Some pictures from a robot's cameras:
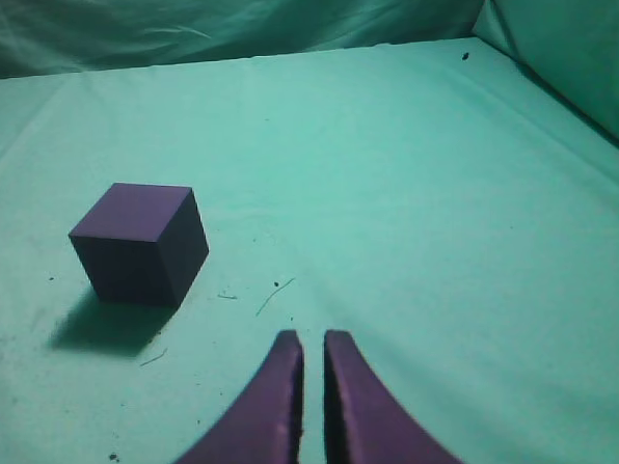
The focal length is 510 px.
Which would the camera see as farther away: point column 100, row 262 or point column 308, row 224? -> Point column 308, row 224 sits farther back.
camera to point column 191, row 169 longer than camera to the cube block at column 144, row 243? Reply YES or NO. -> YES
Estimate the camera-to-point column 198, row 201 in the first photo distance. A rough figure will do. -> Approximately 42cm.
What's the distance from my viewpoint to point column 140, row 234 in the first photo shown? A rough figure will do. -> The camera is 29cm from point column 140, row 234 in the first photo shown.
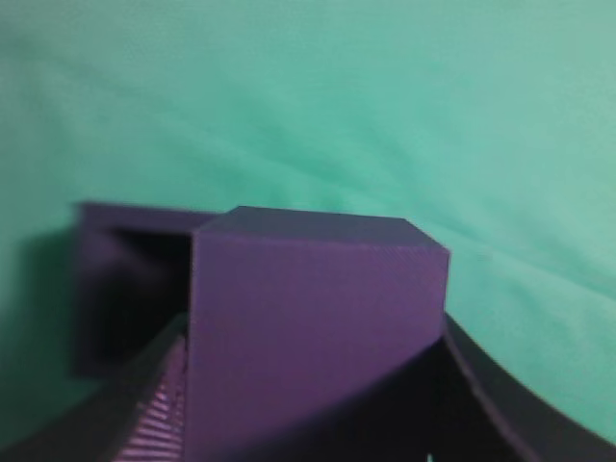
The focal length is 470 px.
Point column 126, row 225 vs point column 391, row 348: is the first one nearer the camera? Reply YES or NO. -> NO
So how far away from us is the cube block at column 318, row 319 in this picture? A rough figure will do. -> About 10cm from the camera.
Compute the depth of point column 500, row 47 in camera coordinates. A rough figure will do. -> Roughly 30cm.
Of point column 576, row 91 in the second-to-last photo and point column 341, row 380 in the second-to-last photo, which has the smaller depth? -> Point column 341, row 380 in the second-to-last photo is closest.
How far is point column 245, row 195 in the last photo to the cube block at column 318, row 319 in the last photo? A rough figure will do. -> ~18cm
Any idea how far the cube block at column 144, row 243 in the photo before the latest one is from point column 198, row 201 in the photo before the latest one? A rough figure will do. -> Around 13cm.
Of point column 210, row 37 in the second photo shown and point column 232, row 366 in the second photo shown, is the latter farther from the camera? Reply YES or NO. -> NO
